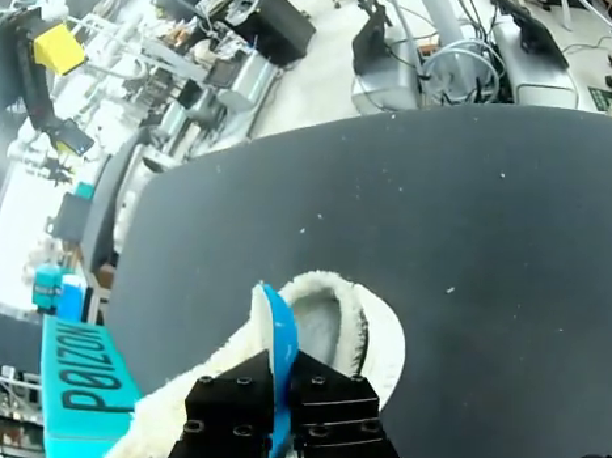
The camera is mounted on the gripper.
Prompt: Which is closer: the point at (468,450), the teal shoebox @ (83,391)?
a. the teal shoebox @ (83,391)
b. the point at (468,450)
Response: b

